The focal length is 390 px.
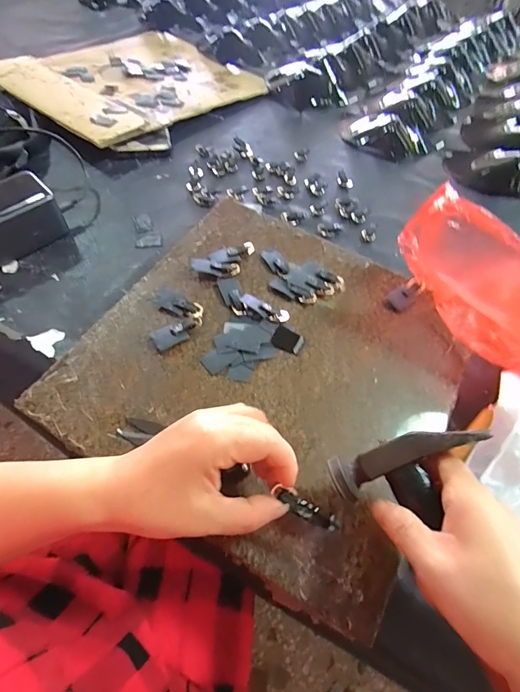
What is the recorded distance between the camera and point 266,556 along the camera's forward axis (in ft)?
0.829

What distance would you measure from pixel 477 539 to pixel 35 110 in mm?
636

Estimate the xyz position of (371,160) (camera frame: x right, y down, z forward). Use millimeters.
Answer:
(157, -263, 554)

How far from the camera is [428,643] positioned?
28.1 centimetres

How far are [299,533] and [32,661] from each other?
0.165 m

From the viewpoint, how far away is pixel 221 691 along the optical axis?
0.991 ft

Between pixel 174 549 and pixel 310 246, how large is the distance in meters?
0.313

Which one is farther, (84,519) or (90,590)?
(90,590)

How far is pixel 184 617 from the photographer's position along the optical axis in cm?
31.2

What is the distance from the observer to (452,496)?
0.199m

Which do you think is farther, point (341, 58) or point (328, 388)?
point (341, 58)

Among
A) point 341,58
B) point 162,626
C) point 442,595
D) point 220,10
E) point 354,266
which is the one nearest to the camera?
point 442,595

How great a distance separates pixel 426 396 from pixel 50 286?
0.362 metres

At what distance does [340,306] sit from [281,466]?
194 mm

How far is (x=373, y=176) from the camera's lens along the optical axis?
535mm

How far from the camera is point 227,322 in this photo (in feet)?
1.128

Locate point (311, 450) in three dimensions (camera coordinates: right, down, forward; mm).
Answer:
(39, 78, 292)

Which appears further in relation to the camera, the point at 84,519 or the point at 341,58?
the point at 341,58

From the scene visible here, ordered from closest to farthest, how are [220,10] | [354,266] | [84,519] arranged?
[84,519] → [354,266] → [220,10]

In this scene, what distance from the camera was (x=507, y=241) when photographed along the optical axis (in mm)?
270

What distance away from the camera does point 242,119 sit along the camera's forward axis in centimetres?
57.9

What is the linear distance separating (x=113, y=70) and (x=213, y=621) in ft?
2.434

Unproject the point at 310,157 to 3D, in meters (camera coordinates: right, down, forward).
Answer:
(0.069, -0.257, 0.531)
